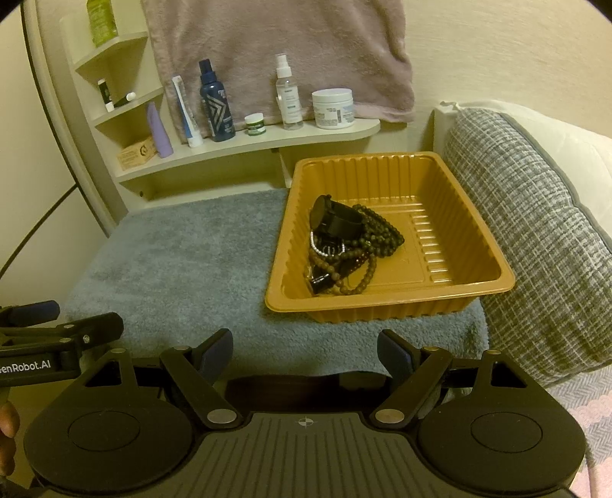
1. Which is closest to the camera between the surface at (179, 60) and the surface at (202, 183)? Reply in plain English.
The surface at (179, 60) is the nearer one.
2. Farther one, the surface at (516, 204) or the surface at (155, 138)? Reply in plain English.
Looks like the surface at (155, 138).
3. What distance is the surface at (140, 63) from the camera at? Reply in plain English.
Roughly 377mm from the viewpoint.
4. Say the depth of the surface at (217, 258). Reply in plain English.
Somewhere near 376mm.
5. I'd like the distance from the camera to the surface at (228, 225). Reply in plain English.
It's about 426mm away.
